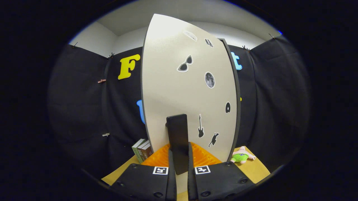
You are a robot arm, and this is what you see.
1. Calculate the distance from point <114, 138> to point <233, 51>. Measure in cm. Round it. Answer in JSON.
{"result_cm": 183}
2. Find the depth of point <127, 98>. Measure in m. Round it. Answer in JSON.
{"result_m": 0.75}
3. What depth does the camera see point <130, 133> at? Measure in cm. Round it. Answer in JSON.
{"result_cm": 75}
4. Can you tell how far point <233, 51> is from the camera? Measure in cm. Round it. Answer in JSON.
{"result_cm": 81}
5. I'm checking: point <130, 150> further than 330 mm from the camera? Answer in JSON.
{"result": true}
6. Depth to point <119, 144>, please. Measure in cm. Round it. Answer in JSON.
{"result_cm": 71}
